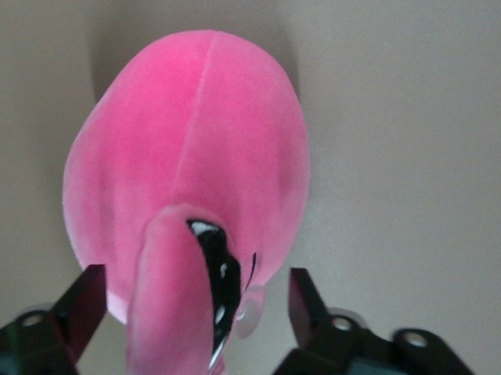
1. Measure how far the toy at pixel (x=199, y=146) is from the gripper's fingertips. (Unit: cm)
7.1
